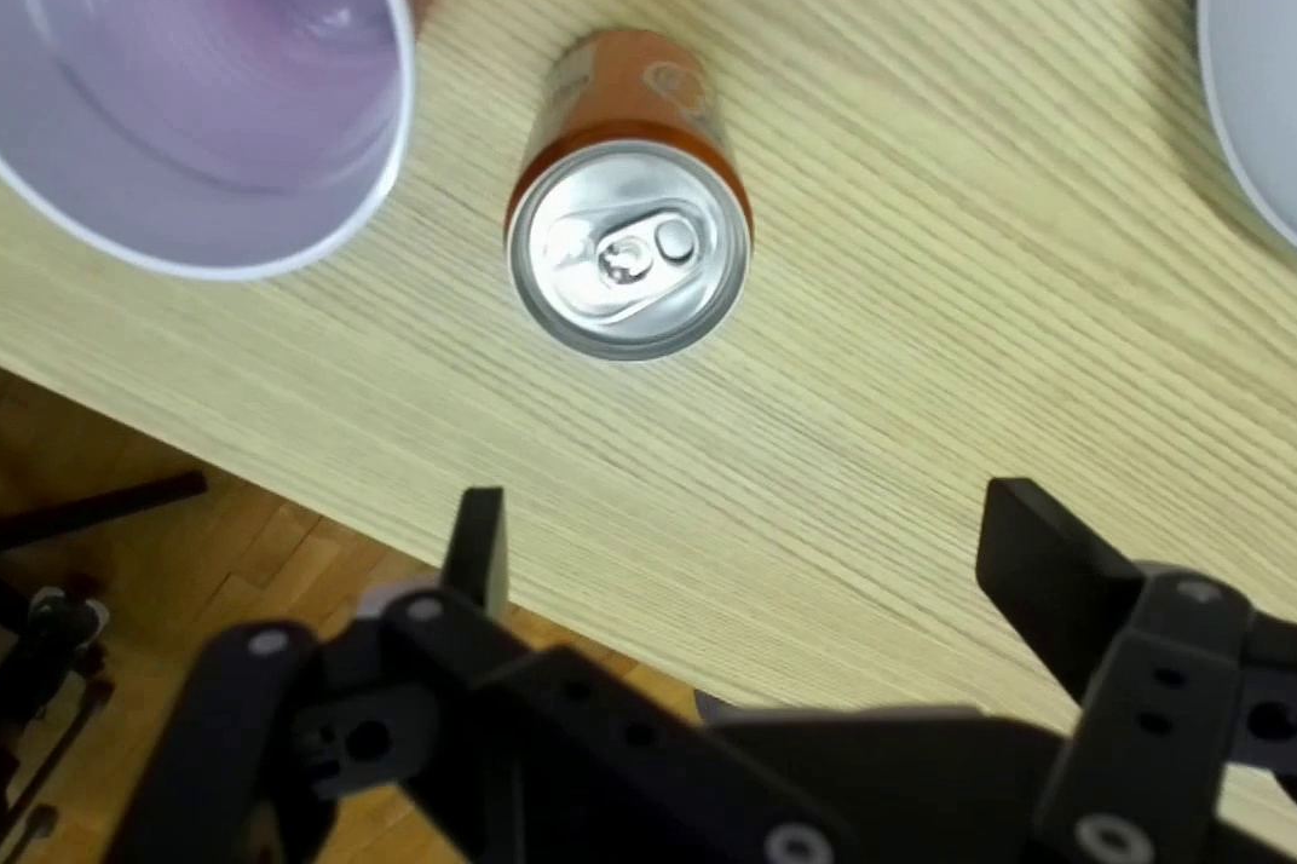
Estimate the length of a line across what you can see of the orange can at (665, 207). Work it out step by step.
True size: about 5.2 cm
Edges: (523, 161), (751, 235)
Size in pixels = sqrt((751 - 523)^2 + (235 - 161)^2) = 240 px
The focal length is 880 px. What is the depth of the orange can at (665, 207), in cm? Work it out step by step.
Distance = focal length * true size / size in pixels = 880 * 5.2 / 240 = 19.1 cm
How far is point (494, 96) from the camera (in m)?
0.278
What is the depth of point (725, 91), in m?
0.273
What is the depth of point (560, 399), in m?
0.342
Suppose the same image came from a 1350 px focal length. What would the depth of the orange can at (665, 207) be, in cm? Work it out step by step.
Distance = focal length * true size / size in pixels = 1350 * 5.2 / 240 = 29.2 cm
